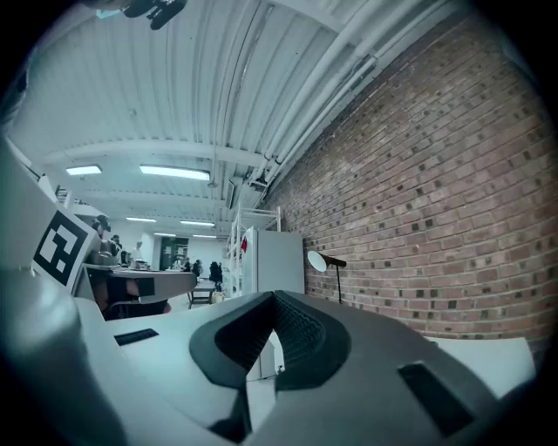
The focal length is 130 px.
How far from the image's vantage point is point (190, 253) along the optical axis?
3.673m

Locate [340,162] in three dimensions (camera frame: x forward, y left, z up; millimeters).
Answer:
(1019, -545, 546)

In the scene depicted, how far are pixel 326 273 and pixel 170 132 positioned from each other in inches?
104.60

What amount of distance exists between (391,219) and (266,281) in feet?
3.349

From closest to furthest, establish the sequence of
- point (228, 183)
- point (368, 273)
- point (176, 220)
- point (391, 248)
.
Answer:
point (391, 248), point (368, 273), point (228, 183), point (176, 220)

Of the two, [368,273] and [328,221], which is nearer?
[368,273]

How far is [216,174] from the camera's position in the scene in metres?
2.408

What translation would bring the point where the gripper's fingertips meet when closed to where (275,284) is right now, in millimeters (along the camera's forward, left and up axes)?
(991, 17, -469)

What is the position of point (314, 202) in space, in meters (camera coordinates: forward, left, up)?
(1.322, -0.377, 0.233)

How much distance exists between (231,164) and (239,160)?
0.402 meters

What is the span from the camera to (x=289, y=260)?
3.993ft

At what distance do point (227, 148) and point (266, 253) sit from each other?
1.702 m

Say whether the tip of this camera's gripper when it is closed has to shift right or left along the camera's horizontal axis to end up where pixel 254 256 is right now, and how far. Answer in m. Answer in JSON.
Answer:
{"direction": "left", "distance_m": 0.194}

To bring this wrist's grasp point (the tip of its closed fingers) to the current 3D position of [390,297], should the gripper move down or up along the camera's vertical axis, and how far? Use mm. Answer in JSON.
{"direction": "down", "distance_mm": 366}

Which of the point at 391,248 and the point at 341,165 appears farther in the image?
the point at 341,165

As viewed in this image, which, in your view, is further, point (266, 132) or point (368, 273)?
point (266, 132)

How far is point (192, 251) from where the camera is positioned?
12.194 feet

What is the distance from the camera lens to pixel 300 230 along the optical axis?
1519 mm

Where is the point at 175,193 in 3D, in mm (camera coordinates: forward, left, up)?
(2885, 2662, 817)

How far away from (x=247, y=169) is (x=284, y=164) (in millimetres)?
979

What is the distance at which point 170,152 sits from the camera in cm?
146.3

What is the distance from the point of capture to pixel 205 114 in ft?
4.068

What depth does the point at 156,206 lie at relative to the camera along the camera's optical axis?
3.154 metres

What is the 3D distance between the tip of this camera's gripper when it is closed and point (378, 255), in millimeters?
862

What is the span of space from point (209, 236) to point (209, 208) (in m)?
0.982

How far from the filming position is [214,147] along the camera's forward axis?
1.618 m

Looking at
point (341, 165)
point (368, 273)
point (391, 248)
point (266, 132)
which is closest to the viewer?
point (391, 248)
